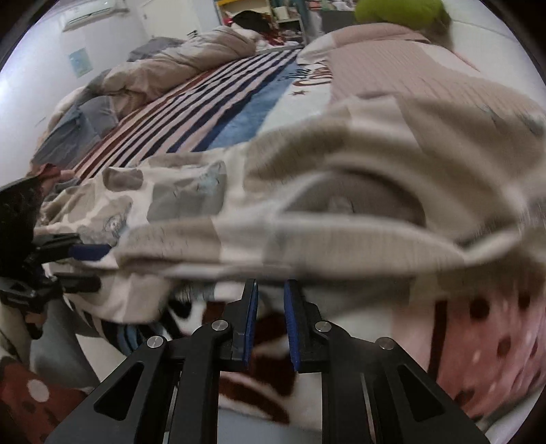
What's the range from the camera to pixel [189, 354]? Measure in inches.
2.4 in
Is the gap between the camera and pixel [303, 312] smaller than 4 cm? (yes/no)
No
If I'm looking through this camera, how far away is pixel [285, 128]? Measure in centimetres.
13.2 cm
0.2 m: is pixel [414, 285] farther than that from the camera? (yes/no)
No
